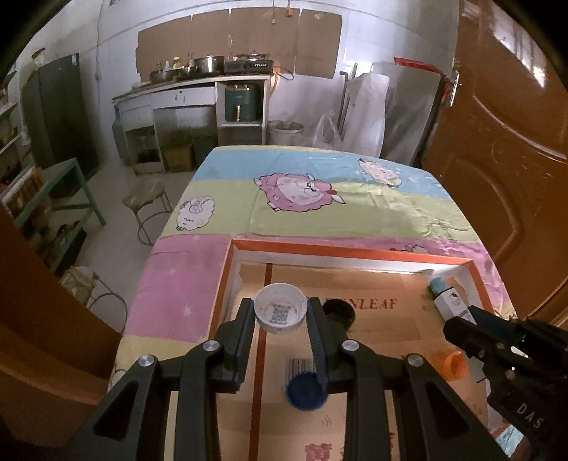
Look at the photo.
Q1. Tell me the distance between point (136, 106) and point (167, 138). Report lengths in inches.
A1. 16.1 inches

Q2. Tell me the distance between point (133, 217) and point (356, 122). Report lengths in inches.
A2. 60.1 inches

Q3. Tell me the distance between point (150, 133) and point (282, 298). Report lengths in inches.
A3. 72.2 inches

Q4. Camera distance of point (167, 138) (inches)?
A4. 56.1 inches

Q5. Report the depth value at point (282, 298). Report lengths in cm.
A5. 12.2 centimetres

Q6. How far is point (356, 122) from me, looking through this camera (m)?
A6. 1.100 metres

